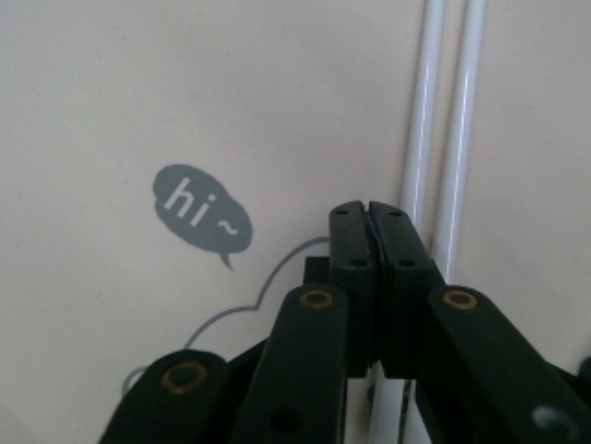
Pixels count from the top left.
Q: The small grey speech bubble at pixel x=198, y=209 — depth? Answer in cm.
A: Approximately 11.2 centimeters.
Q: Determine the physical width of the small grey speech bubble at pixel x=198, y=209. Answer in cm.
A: Approximately 1.8 centimeters.
